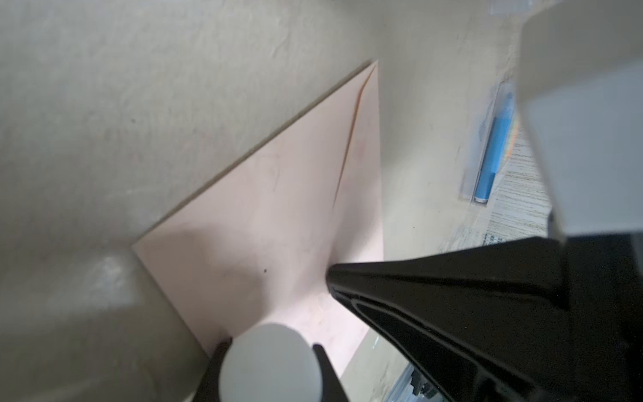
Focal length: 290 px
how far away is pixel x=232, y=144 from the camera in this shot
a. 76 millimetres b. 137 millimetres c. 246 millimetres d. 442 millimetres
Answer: a.
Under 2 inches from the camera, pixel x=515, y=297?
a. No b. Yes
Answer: a.
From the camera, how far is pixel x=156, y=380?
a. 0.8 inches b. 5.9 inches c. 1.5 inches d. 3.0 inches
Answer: d.
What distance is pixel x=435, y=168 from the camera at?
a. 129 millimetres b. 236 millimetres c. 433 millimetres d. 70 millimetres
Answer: b.
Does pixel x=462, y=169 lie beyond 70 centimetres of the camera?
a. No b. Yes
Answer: a.
